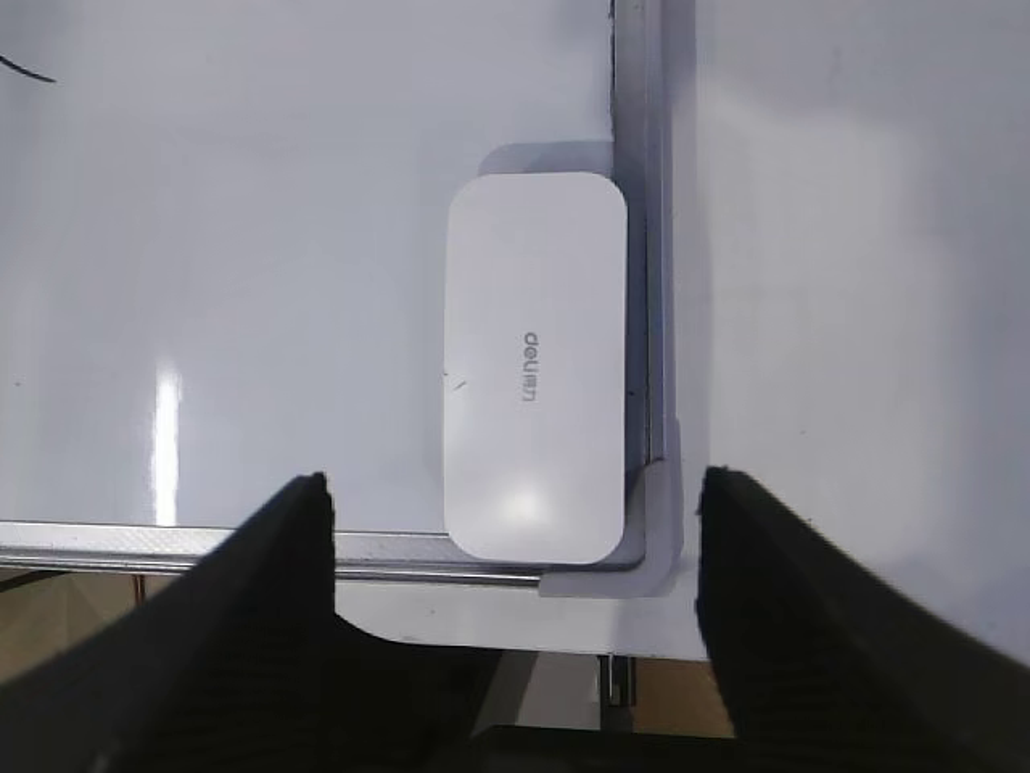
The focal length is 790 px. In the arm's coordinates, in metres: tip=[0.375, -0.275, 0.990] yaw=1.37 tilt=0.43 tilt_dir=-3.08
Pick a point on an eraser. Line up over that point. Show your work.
Eraser: at (535, 367)
Spot straight below the gripper: (552, 428)
Error right in the image: about -0.005 m
Error up in the image: about 0.020 m
Image right, in the arm's axes = (cos(yaw), sin(yaw)) = (cos(1.37), sin(1.37)) = (0.199, 0.980)
Image up, in the arm's axes = (-sin(yaw), cos(yaw)) = (-0.980, 0.199)
Move = error right * image right + error up * image up = -0.005 * (0.199, 0.980) + 0.020 * (-0.980, 0.199) = (-0.021, -0.001) m
Target = tip + move = (0.375, -0.275) + (-0.021, -0.001) = (0.354, -0.276) m
Length of the move = sqrt((-0.021)^2 + (-0.001)^2) = 0.021 m
Lined up before moving (within 0.02 m)? 0.021 >= 0.02, so no
